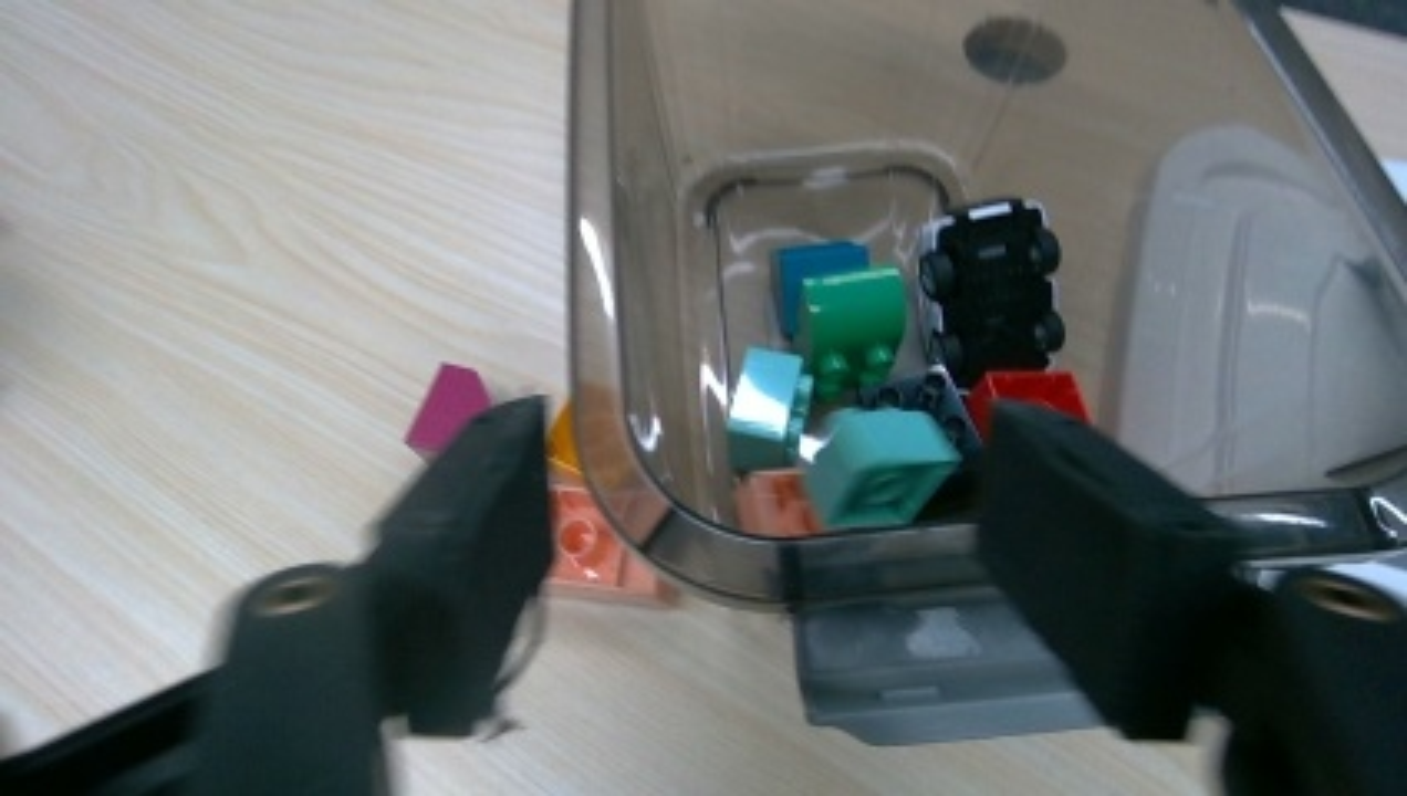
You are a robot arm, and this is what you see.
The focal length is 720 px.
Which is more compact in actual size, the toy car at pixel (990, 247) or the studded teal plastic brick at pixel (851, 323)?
studded teal plastic brick
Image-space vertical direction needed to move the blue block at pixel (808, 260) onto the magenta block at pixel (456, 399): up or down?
down
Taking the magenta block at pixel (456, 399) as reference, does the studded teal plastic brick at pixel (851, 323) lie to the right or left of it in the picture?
right
